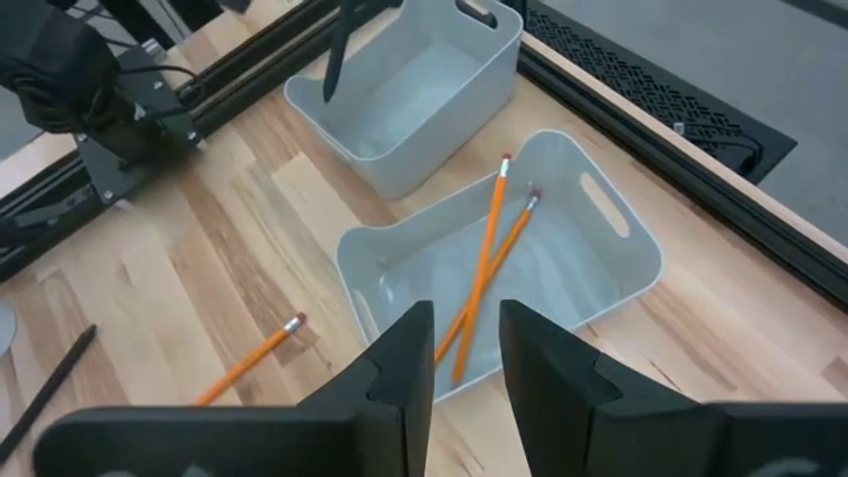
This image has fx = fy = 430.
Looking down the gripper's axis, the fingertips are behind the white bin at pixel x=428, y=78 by 16.0in.
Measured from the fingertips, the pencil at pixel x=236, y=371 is 13.0in away.
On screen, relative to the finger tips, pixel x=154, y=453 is lower.
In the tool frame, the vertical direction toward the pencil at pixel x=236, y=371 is down.
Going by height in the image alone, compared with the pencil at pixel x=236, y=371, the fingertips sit higher.
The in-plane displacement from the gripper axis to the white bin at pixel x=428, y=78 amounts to 0.4in left and 2.2in up.
